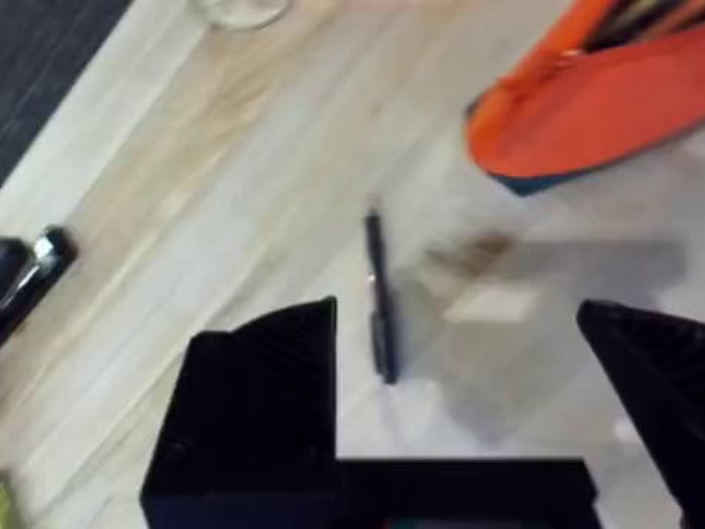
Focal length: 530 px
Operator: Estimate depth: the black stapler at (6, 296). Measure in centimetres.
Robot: 49.0
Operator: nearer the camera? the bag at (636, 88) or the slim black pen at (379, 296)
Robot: bag
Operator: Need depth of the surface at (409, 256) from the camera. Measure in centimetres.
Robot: 40.7
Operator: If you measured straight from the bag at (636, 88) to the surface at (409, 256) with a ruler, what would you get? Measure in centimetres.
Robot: 18.1
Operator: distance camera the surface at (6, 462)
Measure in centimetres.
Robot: 51.9
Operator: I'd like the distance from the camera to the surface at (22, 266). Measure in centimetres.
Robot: 47.5
